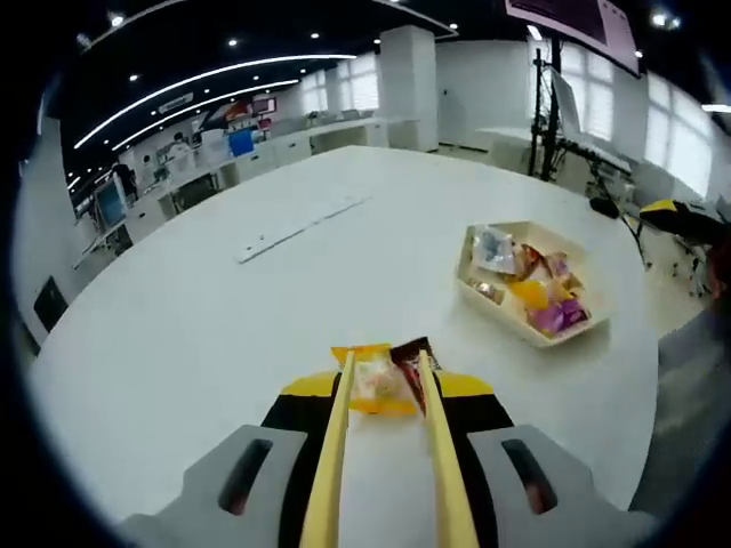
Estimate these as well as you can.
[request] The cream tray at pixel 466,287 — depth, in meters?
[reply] The depth is 0.222 meters.
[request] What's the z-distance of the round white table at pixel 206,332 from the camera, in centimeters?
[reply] It's about 22.9 centimeters away.
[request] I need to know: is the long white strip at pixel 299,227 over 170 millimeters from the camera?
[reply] yep
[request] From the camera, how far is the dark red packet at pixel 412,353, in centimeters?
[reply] 19.2 centimeters.
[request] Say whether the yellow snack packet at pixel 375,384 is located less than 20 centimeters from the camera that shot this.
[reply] yep
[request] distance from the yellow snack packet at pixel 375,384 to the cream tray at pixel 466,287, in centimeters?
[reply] ~12.3 centimeters
